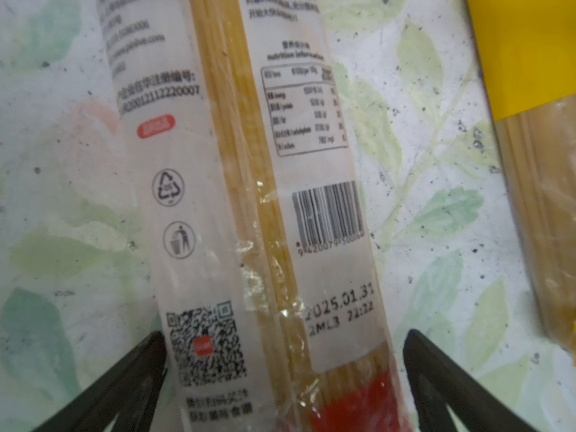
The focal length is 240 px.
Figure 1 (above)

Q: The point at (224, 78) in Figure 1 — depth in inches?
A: ~3.0 inches
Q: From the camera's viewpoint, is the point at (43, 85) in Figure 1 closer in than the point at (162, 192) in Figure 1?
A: No
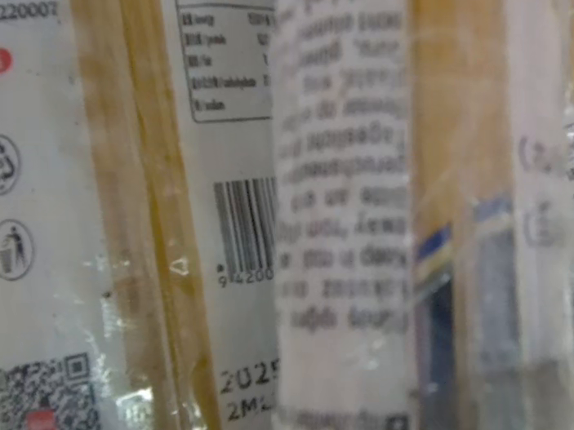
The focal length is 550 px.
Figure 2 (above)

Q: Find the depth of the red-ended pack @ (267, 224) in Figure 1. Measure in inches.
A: ~3.1 inches
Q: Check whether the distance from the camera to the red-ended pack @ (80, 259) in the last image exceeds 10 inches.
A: No
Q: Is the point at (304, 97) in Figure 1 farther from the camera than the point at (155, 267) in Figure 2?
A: No
